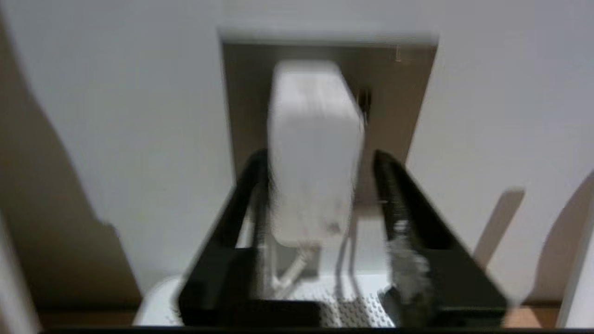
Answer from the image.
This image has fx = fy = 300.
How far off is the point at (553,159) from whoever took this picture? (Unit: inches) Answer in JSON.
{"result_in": 6.8}

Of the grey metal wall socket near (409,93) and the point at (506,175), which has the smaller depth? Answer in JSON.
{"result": "grey metal wall socket near (409,93)"}

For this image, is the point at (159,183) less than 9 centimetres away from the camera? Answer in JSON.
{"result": false}

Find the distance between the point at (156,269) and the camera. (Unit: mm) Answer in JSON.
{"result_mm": 207}

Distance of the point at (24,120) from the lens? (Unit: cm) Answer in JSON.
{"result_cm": 14.9}

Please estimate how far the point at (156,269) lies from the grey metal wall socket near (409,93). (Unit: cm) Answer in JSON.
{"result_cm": 19.3}

